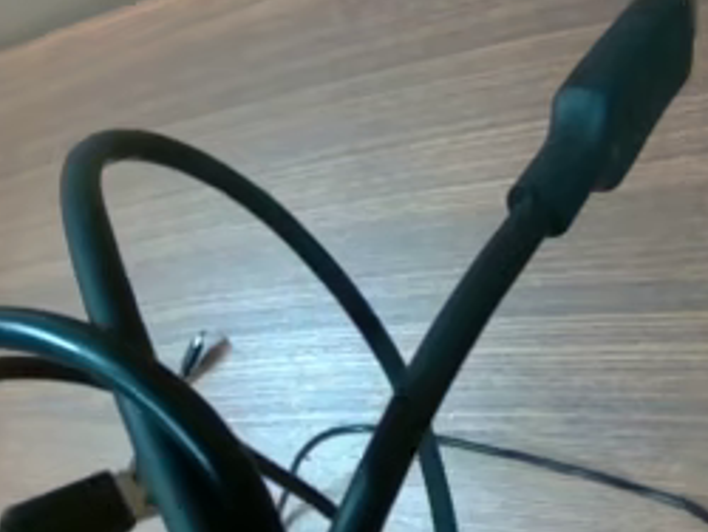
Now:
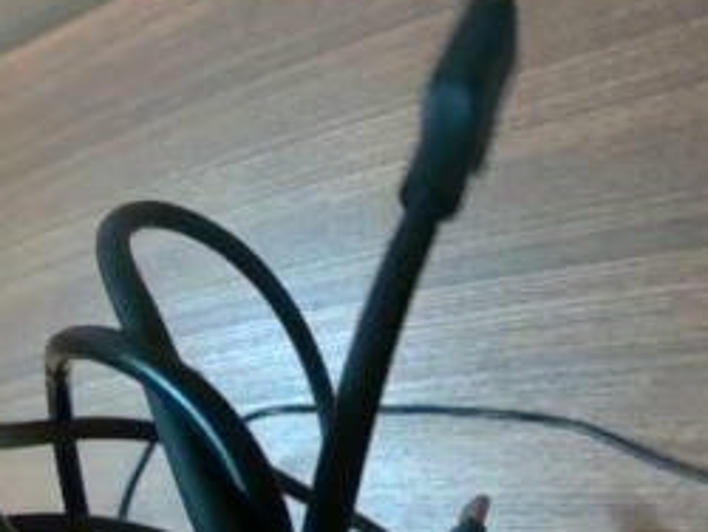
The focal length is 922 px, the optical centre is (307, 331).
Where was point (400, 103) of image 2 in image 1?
[515, 118]
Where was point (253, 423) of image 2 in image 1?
[322, 435]
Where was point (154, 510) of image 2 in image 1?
hidden
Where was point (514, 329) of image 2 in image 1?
[618, 369]
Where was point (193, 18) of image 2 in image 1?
[293, 5]
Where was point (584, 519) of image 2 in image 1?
out of view
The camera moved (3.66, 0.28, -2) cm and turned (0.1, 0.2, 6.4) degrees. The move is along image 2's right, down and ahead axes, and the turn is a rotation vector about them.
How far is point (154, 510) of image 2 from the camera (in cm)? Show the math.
Same point in image 1: hidden, so can't triangulate
Depth by eye ≈ 50.1 cm
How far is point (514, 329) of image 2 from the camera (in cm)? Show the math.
Same point in image 1: (618, 369)
Lens distortion: small
Corrected for the turn = (618, 369) rotated by (-0.1, -0.2, -6.4) degrees = (617, 336)
Parallax in x = 617 - 514 = 103 px
Pixels from centre = 617 - 307 = 310 px
Depth = (focal length * move right - pixels from centre * move ahead) / parallax = (922 * 3.66 - 310 * (-2)) / 103 = (3374.52 - (-620)) / 103 = 3994.52 / 103 = 38.8 cm
